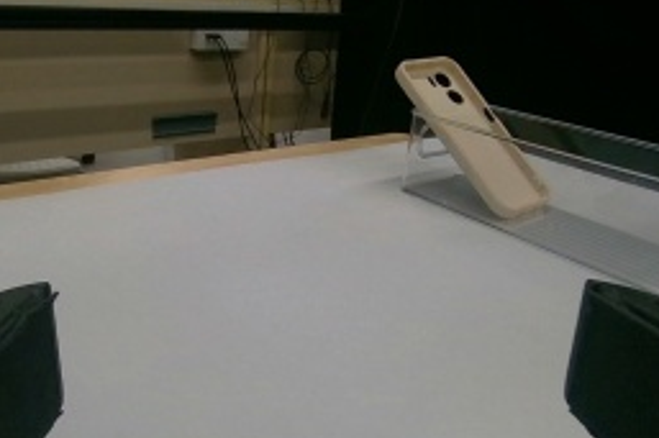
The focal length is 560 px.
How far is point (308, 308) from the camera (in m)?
0.324
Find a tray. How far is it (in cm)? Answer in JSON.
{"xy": [603, 244], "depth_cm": 42.9}
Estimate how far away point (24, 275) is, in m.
0.340
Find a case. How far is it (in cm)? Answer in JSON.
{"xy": [473, 139], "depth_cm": 48.1}
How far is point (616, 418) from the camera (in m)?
0.084
